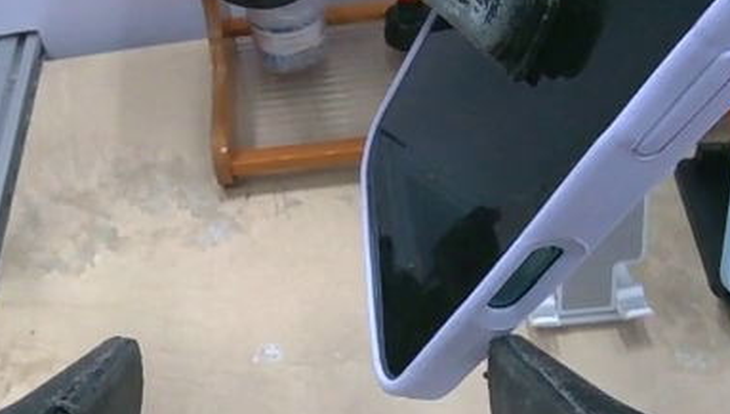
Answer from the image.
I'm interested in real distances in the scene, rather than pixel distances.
The vector from the spot at 446,35 to the spot at 694,258 has a length of 39 cm.
Seen from the camera, the spot at 515,363 lies at a depth of 13 cm.
Between the spot at 446,35 and the spot at 553,331, the one lying at greater depth is the spot at 553,331.
The picture puts the spot at 54,21 at a depth of 73 cm.
From the lens, the spot at 694,258 is about 51 cm away.
From the spot at 506,2 to the spot at 534,321 it is 36 cm.
